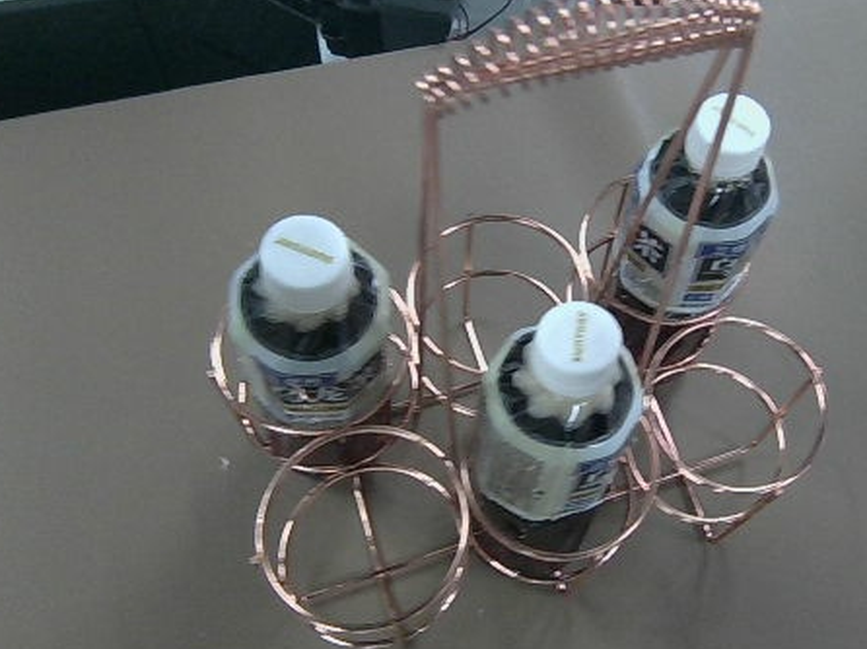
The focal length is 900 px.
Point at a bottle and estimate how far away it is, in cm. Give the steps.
Position in the image: (312, 300)
Edge pixels: (228, 321), (387, 325)
Apparent size = sqrt((387 - 228)^2 + (325 - 321)^2) = 159 px
Actual size ≈ 5.8 cm
Distance from the camera = focal length * actual size / apparent size = 900 * 5.8 / 159 = 32.8 cm
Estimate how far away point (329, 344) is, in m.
0.34
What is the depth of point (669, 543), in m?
0.51
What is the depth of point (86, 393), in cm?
49.9
